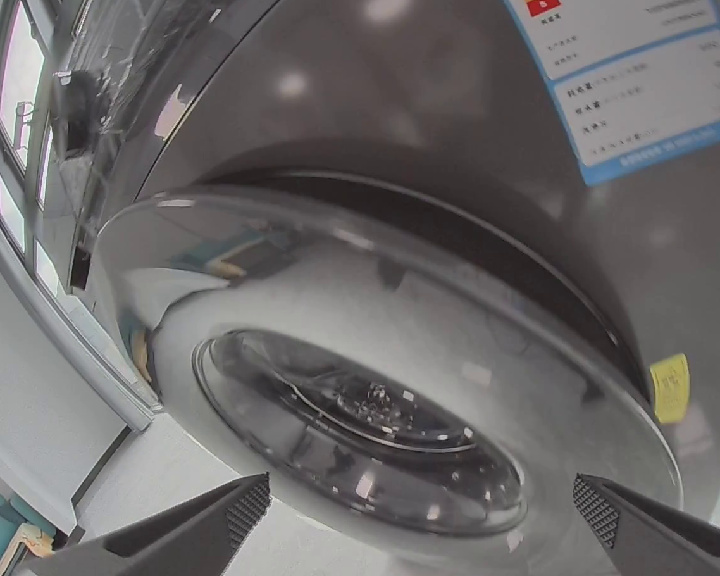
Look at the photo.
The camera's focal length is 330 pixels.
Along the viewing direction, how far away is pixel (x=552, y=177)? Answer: 10.1 cm or so.
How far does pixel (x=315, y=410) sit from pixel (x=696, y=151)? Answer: It comes to 43.5 cm.
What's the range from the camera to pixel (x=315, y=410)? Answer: I'd say 41.3 cm.
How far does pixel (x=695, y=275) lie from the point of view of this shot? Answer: Maybe 9.0 cm.
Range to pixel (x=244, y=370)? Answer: About 34.7 cm.
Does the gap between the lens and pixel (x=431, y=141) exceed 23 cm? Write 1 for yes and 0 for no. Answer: 0
